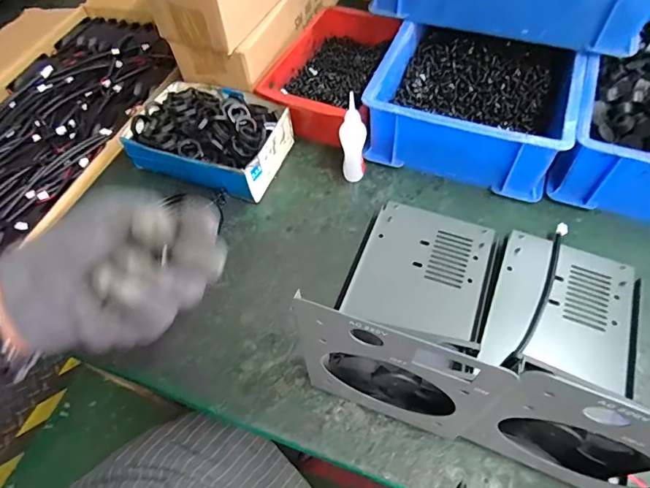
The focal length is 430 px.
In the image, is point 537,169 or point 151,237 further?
point 537,169

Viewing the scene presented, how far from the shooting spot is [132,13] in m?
0.74

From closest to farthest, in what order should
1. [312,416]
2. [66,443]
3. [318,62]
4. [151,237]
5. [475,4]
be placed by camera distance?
[151,237]
[312,416]
[475,4]
[318,62]
[66,443]

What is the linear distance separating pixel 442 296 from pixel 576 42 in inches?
12.08

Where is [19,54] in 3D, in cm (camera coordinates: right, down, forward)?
(-48.2, -29.9, 68.3)

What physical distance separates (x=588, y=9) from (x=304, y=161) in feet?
1.05

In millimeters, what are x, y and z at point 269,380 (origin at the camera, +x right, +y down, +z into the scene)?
(-46, 114, 361)

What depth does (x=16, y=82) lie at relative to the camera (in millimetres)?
659

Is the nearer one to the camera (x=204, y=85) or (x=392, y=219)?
(x=392, y=219)

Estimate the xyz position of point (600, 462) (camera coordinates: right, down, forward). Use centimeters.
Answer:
(17.8, 14.1, 28.0)

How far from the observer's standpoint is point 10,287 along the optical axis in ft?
0.80

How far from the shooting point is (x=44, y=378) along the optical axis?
3.765 feet

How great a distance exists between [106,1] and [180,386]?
2.277 feet

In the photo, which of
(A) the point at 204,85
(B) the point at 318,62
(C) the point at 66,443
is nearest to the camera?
(A) the point at 204,85

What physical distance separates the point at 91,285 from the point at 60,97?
1.629 feet

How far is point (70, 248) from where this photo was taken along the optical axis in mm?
243

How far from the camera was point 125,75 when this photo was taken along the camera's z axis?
63.0 centimetres

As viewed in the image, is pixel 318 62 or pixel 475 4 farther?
pixel 318 62

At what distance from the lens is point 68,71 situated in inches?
25.29

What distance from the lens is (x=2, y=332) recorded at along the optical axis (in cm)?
24.2

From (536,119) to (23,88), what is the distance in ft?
2.25

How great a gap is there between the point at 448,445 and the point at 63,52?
30.37 inches

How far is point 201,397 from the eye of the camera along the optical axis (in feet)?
1.17
